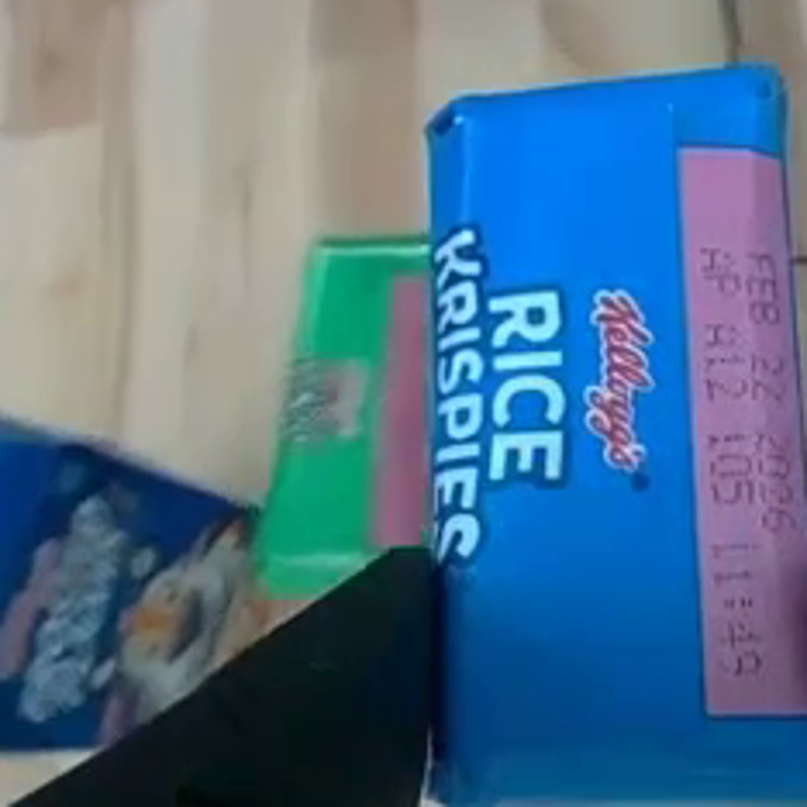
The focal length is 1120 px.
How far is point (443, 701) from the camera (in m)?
0.10
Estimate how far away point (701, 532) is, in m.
0.10
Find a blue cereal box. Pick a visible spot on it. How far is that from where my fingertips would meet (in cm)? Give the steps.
Where the fingertips would meet: pixel (617, 598), depth ~ 11.0 cm
Blue cereal box: pixel (615, 439), depth ~ 10.3 cm
Forward = object depth - fingertip depth = 10.3 - 11.0 = -0.7 cm
Right of the fingertips ~ -0.1 cm
Down from the fingertips ~ -1.6 cm
Total distance = sqrt(forward**2 + right**2 + down**2) = sqrt((-0.7)**2 + (-0.1)**2 + (-1.6)**2) = 1.7 cm
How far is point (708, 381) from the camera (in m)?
0.10
